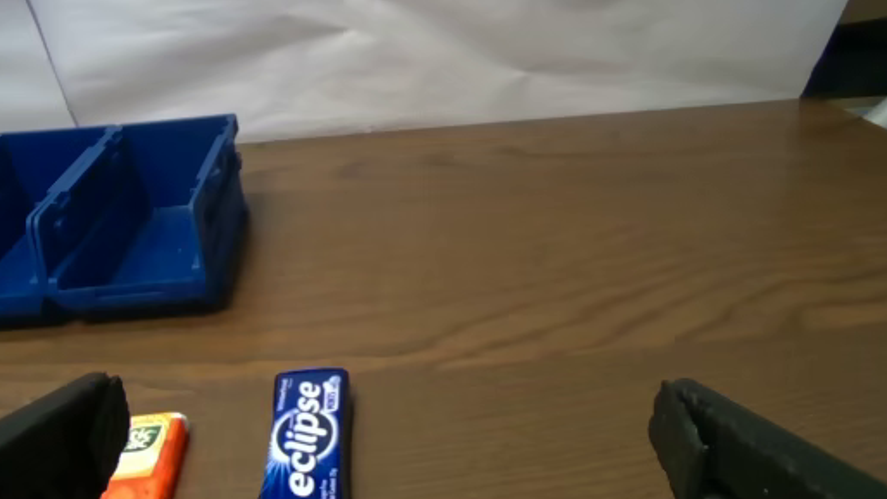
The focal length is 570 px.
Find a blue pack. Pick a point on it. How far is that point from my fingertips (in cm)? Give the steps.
Where the fingertips would meet: at (396, 379), depth: about 9.9 cm
Blue pack: at (306, 441), depth: about 25.2 cm
Ahead = object depth - fingertip depth = 25.2 - 9.9 = 15.3 cm
Right of the fingertips: about -4.0 cm
Down from the fingertips: about 7.5 cm
Total distance = sqrt(ahead^2 + right^2 + down^2) = sqrt(15.3^2 + (-4.0)^2 + 7.5^2) = 17.5 cm
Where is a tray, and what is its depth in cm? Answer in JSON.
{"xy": [52, 227], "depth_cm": 35.2}
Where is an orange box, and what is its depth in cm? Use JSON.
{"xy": [144, 451], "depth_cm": 26.4}
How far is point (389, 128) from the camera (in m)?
0.62
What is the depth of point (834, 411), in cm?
28.5
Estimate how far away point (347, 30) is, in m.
0.56
